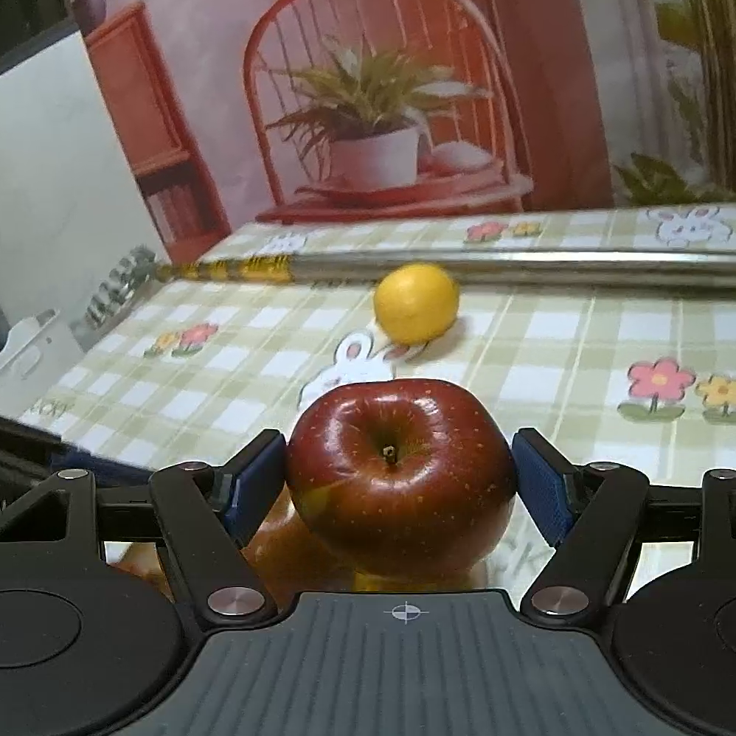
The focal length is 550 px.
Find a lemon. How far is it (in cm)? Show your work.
Location: (414, 302)
Edge pixels: (374, 304), (458, 304)
Span in the image = 458 - 374 = 84 px
True span ≈ 5.9 cm
Distance from the camera = focal length × true span / span in the image = 550 × 5.9 / 84 = 38.6 cm
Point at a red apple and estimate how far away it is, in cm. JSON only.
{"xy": [397, 472], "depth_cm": 12.0}
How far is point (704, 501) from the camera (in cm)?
7.8
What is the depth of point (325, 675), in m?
0.045
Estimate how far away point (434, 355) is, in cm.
38.6
